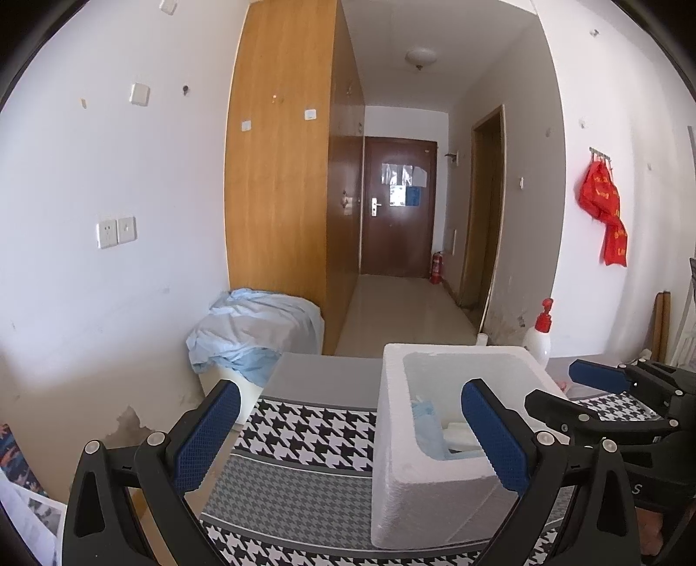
Query: How much distance separates the camera from the point at <517, 310>? Report lengths in m. Digits only.
Result: 1.547
Query: Camera-to-point at <232, 476> range? Report lengths in m. Digits only.
Result: 0.262
Query: How do the point at <342, 281> and the point at <276, 396> compare, which is closer to the camera?
Result: point at <276, 396>
